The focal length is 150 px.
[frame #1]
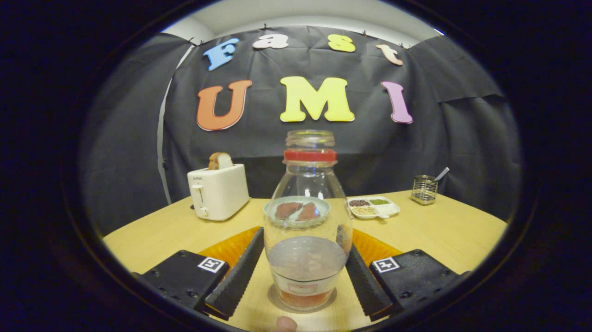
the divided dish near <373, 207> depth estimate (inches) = 16.4
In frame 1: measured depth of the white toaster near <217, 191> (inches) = 13.8
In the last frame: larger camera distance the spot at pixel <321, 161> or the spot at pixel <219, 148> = spot at pixel <219, 148>
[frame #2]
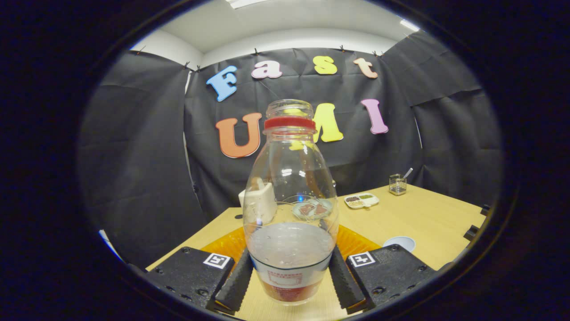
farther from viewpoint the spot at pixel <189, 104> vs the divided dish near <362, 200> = spot at pixel <189, 104>
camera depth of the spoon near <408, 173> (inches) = 23.0
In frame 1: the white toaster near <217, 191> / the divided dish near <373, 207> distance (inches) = 17.8
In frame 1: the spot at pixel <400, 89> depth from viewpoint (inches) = 24.5
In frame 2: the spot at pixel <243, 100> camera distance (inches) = 34.8
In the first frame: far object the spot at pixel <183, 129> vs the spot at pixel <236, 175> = spot at pixel <183, 129>
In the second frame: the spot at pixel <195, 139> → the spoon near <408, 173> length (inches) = 52.4
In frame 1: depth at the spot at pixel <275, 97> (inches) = 24.4
